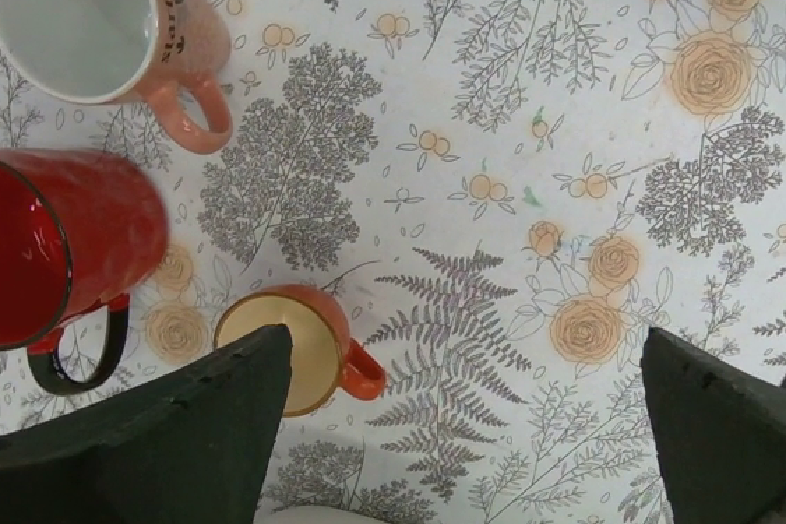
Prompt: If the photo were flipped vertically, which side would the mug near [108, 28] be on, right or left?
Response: Left

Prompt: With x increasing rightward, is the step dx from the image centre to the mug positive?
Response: No

